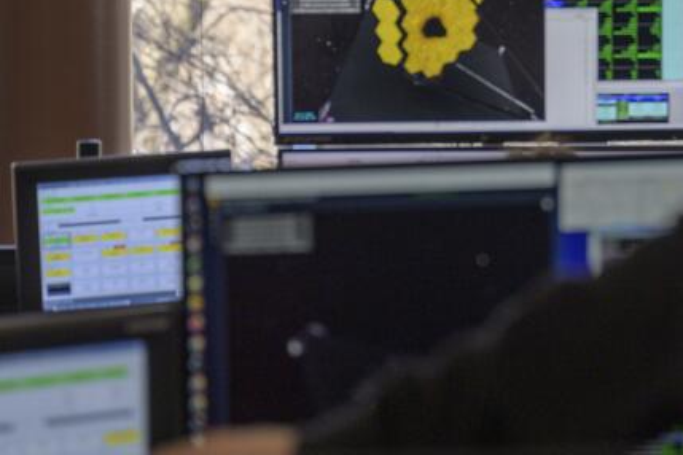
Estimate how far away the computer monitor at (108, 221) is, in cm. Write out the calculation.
Endpoints: (12, 167), (229, 167)
True span ≈ 25.8 cm
Apparent span = 229 − 12 = 217 px
Focal length ≈ 4770 px
Distance = focal length × true span ÷ apparent span = 4770 × 25.8 ÷ 217 = 567.1 cm
